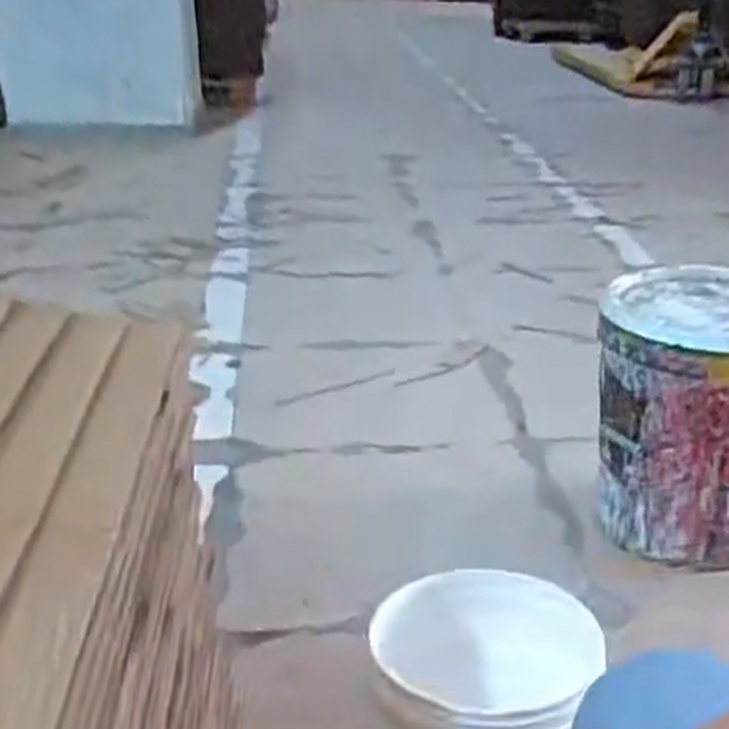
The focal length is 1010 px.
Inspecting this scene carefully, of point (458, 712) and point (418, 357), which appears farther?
point (418, 357)

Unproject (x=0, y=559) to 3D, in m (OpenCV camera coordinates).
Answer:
(-0.168, 0.091, 0.478)

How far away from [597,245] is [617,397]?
148.4 cm

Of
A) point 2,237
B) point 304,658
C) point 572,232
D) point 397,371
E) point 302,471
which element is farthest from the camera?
point 572,232

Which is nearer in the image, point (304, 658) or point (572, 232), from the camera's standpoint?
point (304, 658)

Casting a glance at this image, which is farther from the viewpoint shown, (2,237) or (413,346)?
(2,237)

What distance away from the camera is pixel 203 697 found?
69.9cm

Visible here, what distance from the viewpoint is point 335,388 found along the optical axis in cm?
176.1

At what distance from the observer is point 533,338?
2.03 m

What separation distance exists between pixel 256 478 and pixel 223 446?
0.17m

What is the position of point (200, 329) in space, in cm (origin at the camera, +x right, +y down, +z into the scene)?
(-31.2, -6.3, 200.0)

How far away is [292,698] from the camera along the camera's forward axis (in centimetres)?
102.9

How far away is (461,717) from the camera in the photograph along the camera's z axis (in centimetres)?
79.7

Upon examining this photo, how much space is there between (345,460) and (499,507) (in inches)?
9.79

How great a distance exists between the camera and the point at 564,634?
868 mm

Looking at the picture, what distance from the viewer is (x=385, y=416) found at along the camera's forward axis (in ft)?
5.46

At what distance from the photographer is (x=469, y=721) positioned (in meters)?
0.80

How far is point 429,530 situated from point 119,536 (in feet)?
3.05

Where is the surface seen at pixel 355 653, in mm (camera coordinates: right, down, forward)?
(-11, 343, 1177)

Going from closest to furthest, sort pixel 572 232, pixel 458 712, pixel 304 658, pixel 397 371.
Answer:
pixel 458 712
pixel 304 658
pixel 397 371
pixel 572 232

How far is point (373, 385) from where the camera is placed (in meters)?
1.76

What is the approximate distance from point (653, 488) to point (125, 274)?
155.4 cm

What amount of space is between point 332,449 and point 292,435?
7.6 cm
